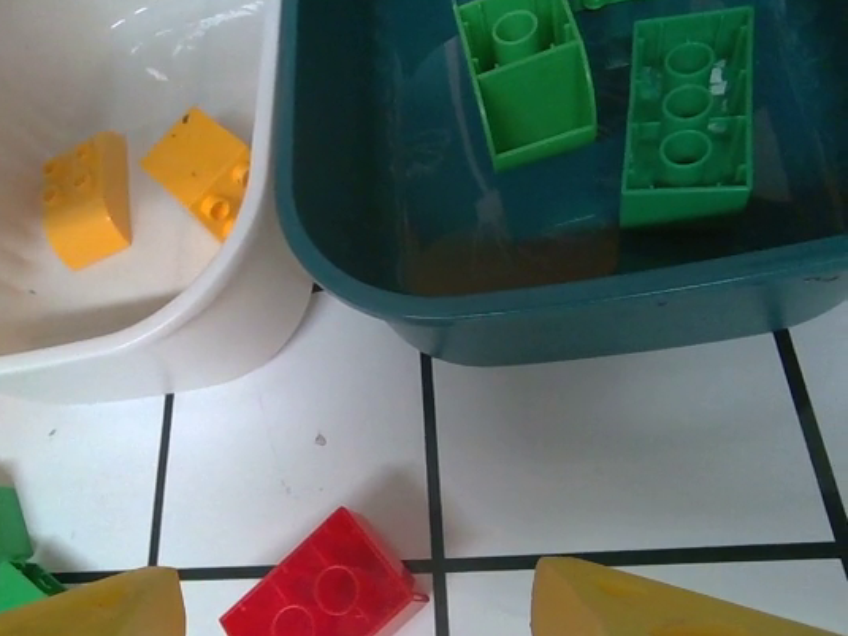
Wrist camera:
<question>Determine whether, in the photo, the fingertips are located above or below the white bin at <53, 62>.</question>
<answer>Below.</answer>
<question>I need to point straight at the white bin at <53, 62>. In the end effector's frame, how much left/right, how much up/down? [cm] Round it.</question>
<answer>15 cm to the left and 7 cm up.</answer>
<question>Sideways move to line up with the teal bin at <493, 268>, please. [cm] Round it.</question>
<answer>5 cm to the right.</answer>
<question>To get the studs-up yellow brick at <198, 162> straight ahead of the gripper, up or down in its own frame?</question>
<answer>Up.</answer>
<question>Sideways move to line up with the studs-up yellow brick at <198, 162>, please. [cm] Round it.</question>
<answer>5 cm to the left.</answer>
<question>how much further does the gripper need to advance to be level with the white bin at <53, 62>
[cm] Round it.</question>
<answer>28 cm.</answer>
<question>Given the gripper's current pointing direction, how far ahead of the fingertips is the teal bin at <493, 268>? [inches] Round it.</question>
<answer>5 in.</answer>
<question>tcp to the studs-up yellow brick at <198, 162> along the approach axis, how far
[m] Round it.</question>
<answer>0.17 m.</answer>
